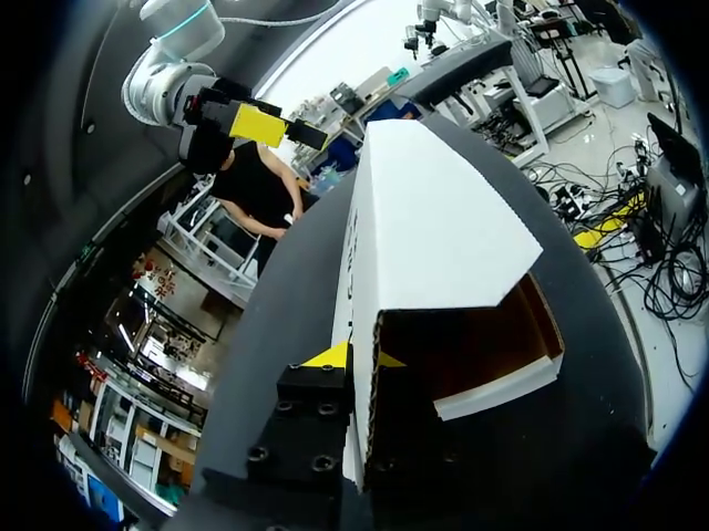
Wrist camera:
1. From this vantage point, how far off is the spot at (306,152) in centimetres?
441cm.
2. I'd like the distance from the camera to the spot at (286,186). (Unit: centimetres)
129cm.
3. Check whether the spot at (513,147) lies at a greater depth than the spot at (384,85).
No.
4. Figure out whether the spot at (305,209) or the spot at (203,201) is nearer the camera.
The spot at (305,209).
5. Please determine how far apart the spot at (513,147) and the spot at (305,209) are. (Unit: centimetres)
148cm.
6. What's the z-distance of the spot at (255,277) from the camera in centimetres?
298cm.
